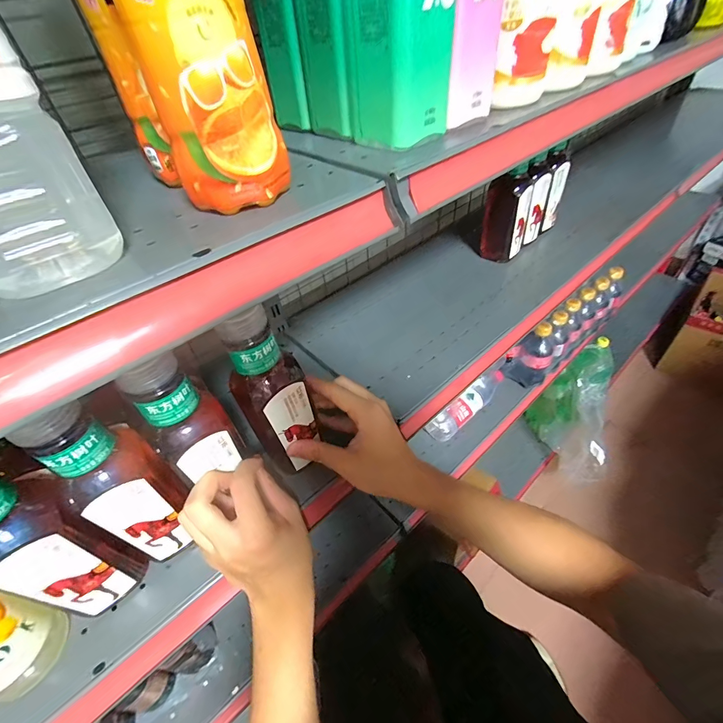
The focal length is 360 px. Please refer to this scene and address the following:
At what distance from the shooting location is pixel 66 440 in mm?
246

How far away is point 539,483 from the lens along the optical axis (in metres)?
1.227

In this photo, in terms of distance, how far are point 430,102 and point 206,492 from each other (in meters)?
0.334

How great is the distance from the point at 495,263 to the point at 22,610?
0.724 m

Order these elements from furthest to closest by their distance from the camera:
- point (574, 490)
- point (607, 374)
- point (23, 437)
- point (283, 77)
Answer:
point (574, 490) > point (607, 374) > point (283, 77) > point (23, 437)

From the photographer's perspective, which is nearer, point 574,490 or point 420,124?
point 420,124

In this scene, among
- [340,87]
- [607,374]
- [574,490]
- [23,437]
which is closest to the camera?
[23,437]

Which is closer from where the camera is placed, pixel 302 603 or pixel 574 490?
pixel 302 603

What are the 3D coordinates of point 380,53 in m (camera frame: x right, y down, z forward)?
(0.012, -0.196, 0.230)

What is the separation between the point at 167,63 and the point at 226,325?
0.516 feet

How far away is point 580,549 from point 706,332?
1.529 m

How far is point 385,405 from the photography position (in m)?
0.372

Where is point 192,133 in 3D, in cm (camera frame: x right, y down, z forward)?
(-8.6, -11.6, 18.4)

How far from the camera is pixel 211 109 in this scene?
0.579 feet

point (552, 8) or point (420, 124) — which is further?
point (552, 8)

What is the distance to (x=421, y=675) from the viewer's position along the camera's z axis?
618mm

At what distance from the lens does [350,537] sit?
2.020 ft

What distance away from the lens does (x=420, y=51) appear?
22.9 centimetres

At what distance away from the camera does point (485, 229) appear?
2.157 feet

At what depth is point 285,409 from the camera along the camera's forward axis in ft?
1.078

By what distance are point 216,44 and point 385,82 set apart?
11.5cm

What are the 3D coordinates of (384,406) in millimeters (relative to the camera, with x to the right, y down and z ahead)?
(23, 46, 366)

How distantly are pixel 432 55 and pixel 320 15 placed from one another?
0.283 feet
